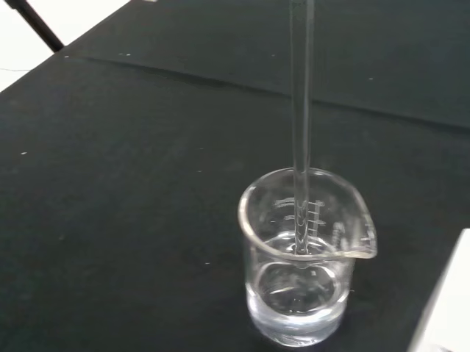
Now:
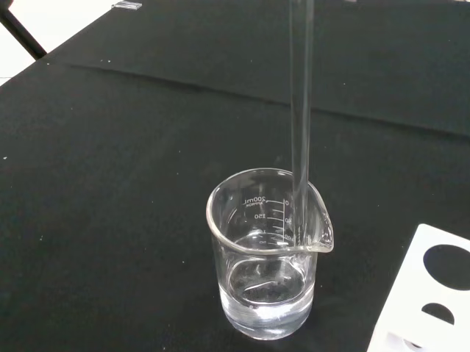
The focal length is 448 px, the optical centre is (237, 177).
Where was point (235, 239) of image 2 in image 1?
[265, 240]
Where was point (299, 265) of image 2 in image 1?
[334, 271]
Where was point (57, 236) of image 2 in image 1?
[77, 234]
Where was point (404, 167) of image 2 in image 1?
[437, 167]
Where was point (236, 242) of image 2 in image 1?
[266, 243]
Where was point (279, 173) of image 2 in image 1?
[315, 172]
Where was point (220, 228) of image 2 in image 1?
[252, 229]
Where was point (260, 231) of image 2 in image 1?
[290, 233]
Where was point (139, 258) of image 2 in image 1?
[161, 258]
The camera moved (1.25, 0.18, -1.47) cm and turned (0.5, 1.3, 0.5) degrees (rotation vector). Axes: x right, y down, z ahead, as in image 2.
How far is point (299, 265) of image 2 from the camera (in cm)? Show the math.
Match in image 1: (334, 271)
Lens distortion: small
Corrected for the turn = (334, 271) rotated by (-0.5, -1.3, -0.5) degrees = (324, 274)
Shift in x = 324 - 299 = 25 px
Pixels from centre = 324 - 237 = 87 px
Depth = (focal length · move right - pixels from centre · move ahead) / shift = (448 · 1.25 - 87 · (-1.47)) / 25 = (560 - (-127.89)) / 25 = 687.89 / 25 = 27.5 cm
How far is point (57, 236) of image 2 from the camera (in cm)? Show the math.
Match in image 1: (77, 234)
Lens distortion: small
Corrected for the turn = (77, 234) rotated by (-0.5, -1.3, -0.5) degrees = (66, 240)
Shift in x = 66 - 57 = 9 px, too small to triangulate
Depth ≈ 37.0 cm
